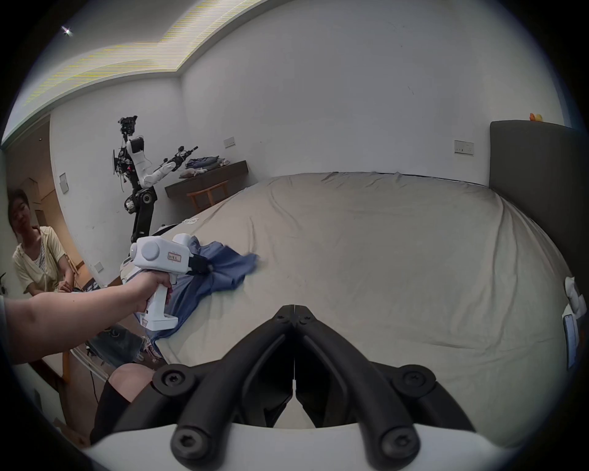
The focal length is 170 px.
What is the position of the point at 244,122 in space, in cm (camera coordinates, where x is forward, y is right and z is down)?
(147.7, -49.8, -114.7)

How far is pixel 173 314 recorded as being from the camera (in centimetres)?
30.4

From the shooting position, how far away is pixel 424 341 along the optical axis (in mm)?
191

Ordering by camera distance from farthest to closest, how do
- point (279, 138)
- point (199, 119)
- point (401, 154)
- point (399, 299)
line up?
point (199, 119) → point (279, 138) → point (401, 154) → point (399, 299)

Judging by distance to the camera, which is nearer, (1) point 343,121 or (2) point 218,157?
(1) point 343,121

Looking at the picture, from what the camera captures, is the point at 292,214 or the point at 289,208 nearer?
the point at 292,214

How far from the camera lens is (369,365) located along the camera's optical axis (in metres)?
0.052

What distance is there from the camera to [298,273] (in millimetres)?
399

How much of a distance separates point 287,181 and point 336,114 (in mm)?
671

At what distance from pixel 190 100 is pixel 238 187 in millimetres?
1461

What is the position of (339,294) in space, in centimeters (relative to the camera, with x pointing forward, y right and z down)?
(32.3, 8.8, 11.5)

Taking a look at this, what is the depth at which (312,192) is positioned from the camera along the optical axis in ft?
3.154

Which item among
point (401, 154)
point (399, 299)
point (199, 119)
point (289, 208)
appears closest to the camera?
point (399, 299)

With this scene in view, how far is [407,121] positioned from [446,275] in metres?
1.183

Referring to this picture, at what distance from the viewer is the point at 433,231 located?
423mm

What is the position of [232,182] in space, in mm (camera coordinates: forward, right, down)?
(1805, -681, -598)

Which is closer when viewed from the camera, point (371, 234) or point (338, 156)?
point (371, 234)

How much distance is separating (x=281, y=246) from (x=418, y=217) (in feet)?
1.599

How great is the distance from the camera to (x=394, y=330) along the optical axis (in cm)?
22.7

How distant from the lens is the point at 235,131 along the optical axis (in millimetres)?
1575

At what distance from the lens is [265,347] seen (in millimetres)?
68

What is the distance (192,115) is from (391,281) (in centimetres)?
267.5

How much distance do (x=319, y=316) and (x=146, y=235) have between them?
1576 millimetres
